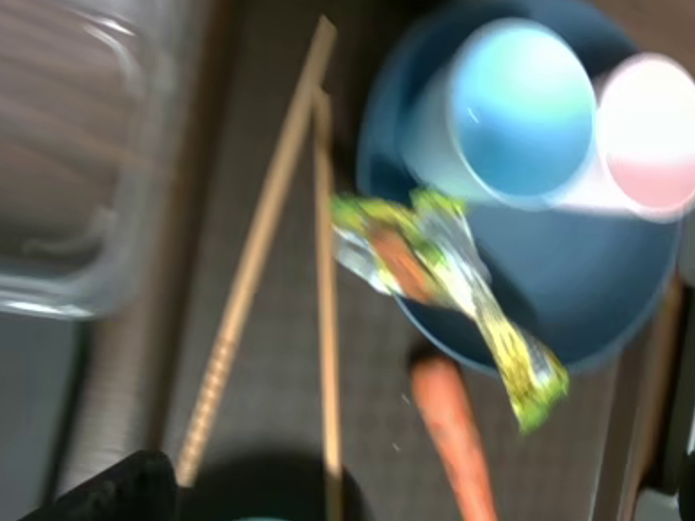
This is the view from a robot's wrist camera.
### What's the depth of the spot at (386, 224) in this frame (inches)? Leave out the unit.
10.1

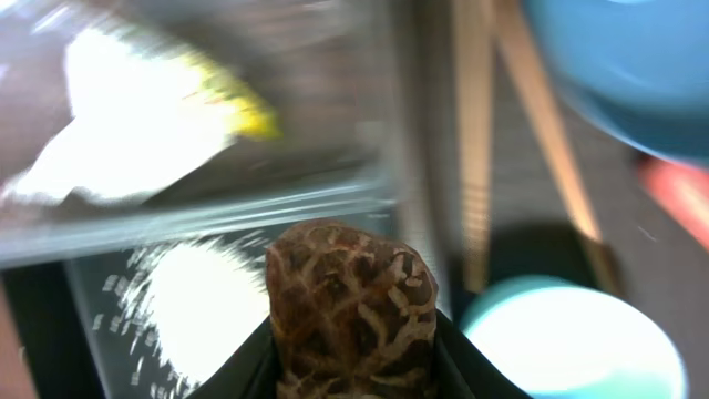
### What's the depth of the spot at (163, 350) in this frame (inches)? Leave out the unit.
11.0

